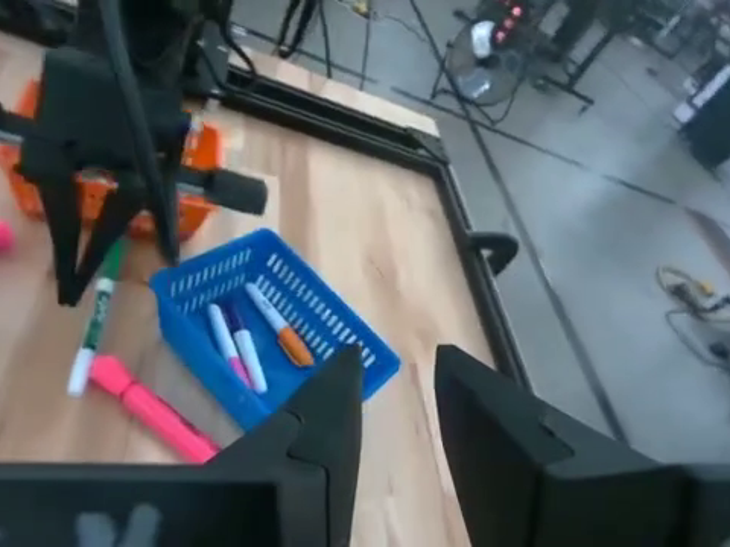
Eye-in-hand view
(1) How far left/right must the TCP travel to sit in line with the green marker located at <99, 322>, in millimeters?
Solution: 182 to the left
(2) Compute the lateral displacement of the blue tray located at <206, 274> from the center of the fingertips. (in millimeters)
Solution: 115 to the left
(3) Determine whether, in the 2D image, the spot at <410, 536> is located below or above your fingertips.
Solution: below
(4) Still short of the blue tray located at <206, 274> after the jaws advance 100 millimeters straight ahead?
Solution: yes
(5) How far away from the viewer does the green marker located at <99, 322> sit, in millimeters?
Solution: 334
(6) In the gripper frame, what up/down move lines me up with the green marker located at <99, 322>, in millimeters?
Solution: 91 down
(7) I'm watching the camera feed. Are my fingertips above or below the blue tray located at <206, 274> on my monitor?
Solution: below
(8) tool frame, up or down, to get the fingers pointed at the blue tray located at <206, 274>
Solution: down
